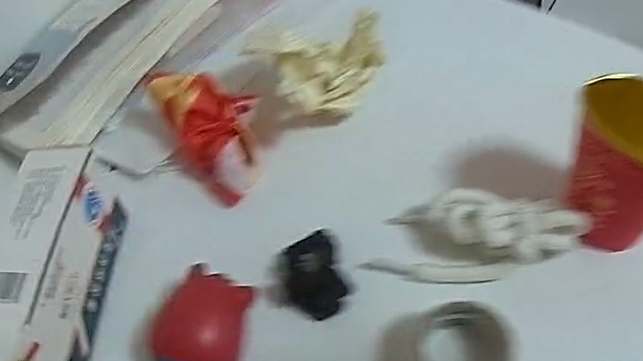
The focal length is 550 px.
Query: Suppose the red cup moved straight down the image without any sideways drift. Would it end up in the right half of the frame?
Result: yes
Query: Using pixel coordinates with the origin at the top-left corner, does the red cup have a larger x value than the red-orange wrapper?
Result: yes
Query: Compared with the tape roll, does the red cup have more room between it and the photo's top edge?
Result: no
Query: If a plate must go to the left of both the tape roll and the red figurine in the image, which one must it go beside, the red figurine or the tape roll?
Result: the red figurine
Query: If a vertical line is drawn on the image halfway between the tape roll and the red figurine, is the red figurine to its right or left?
Result: left
